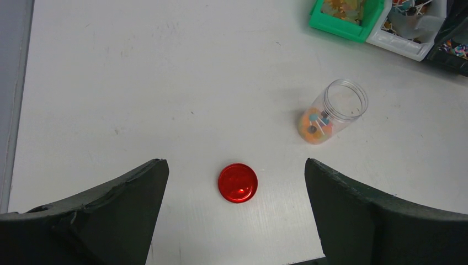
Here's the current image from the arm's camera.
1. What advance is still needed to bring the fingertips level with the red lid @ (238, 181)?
around 11.3 cm
